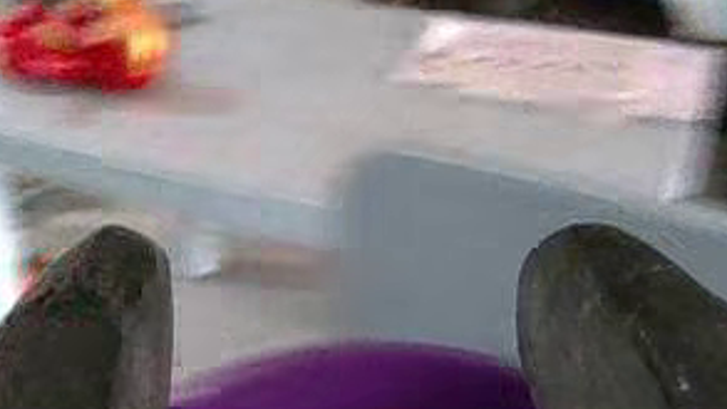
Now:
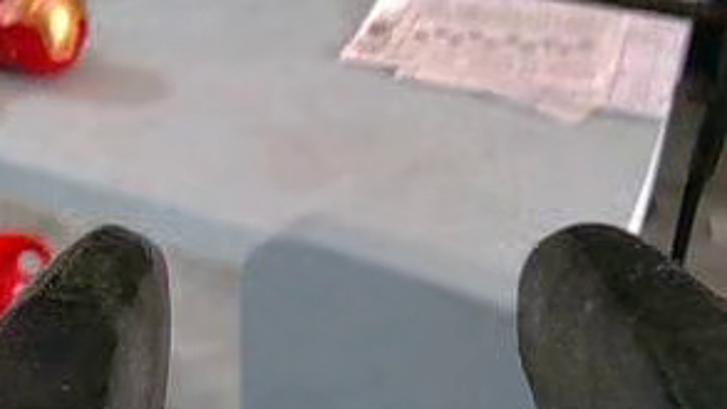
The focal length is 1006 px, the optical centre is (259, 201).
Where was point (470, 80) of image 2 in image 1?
[514, 95]
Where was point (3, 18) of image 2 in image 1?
[88, 39]
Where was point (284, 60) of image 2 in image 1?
[343, 79]
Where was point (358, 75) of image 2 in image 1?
[411, 92]
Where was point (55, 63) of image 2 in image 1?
[137, 77]
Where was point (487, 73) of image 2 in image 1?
[530, 89]
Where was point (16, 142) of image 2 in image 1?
[103, 143]
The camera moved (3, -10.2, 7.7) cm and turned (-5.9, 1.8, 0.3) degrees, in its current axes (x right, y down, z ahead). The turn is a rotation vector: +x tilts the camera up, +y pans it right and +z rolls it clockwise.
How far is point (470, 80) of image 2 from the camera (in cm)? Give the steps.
Same point in image 1: (514, 95)
Lens distortion: small
With the camera's turn undone = (514, 95) rotated by (5.9, -1.8, -0.3) degrees = (484, -11)
Disparity in y = -11 − 80 = -91 px
Pixels from centre = -11 − 201 = -212 px
Depth = (focal length × move down − pixels from centre × move ahead) ÷ disparity = (1006 × (-10.2) − (-212) × 7.7) ÷ (-91) = (-10261.2 − (-1632.4)) ÷ (-91) = -8628.8 ÷ (-91) = 94.8 cm
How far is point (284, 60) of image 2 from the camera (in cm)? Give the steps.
Same point in image 1: (343, 79)
Lens distortion: small
With the camera's turn undone = (343, 79) rotated by (5.9, -1.8, -0.3) degrees = (312, -28)
Disparity in y = -28 − 60 = -88 px
Pixels from centre = -28 − 201 = -229 px
Depth = (focal length × move down − pixels from centre × move ahead) ÷ disparity = (1006 × (-10.2) − (-229) × 7.7) ÷ (-88) = (-10261.2 − (-1763.3)) ÷ (-88) = -8497.9 ÷ (-88) = 96.6 cm
